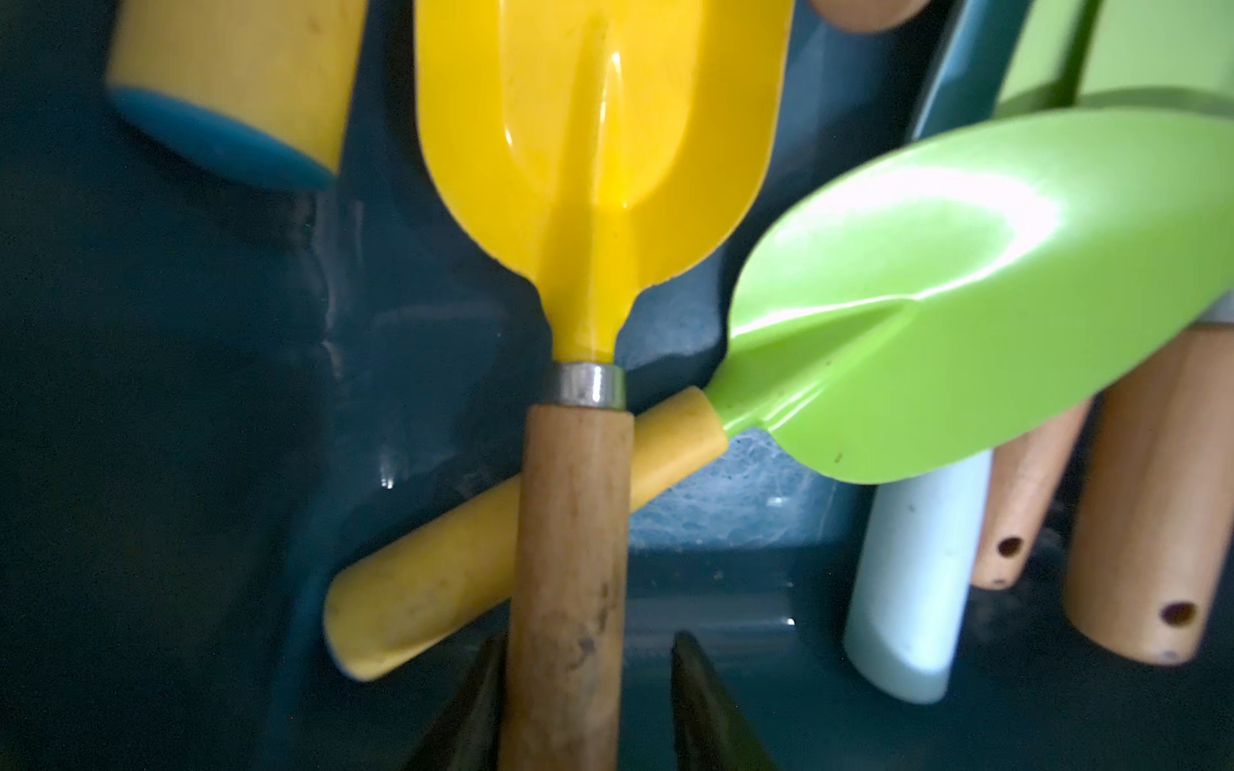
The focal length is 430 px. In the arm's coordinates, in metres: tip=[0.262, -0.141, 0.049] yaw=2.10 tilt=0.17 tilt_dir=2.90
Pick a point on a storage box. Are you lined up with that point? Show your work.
Storage box: pixel (168, 434)
Going straight down, the gripper lands at: (598, 617)
Gap right in the image ≈ -0.072 m
Gap up in the image ≈ 0.048 m
Image right, in the arm's axes = (cos(yaw), sin(yaw)) = (cos(2.10), sin(2.10)) = (-0.505, 0.863)
Image up, in the arm's axes = (-sin(yaw), cos(yaw)) = (-0.863, -0.505)
Move = gap right · image right + gap up · image up = -0.072 · (-0.505, 0.863) + 0.048 · (-0.863, -0.505) = (-0.005, -0.086) m
Goal = tip + move = (0.262, -0.141) + (-0.005, -0.086) = (0.257, -0.227) m
Distance to move = √((-0.005)² + (-0.086)²) = 0.086 m
Lined up (within 0.02 m)? 0.086 ≥ 0.02, so no
